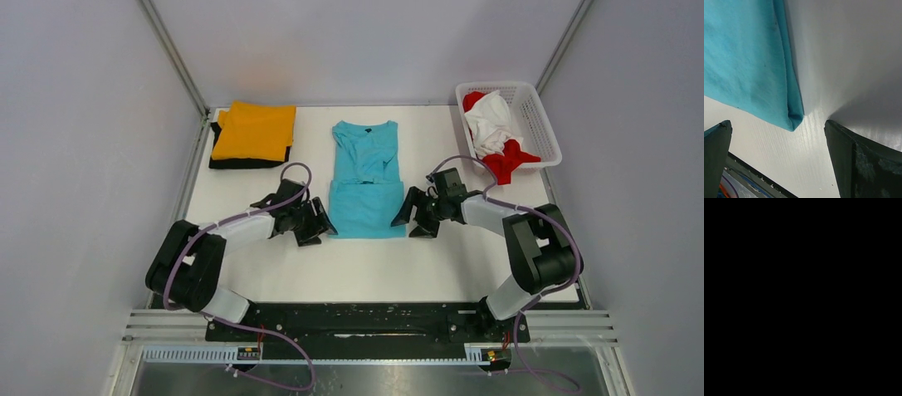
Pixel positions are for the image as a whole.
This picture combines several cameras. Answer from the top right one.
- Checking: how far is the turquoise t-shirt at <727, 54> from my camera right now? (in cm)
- 16.6 centimeters
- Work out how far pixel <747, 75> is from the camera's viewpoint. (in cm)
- 15.9 centimeters
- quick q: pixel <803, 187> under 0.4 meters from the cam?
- yep
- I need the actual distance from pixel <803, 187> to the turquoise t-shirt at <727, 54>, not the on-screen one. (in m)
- 0.207 meters
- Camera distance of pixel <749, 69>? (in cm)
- 15.3 centimeters
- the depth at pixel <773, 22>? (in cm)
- 11.6 centimeters
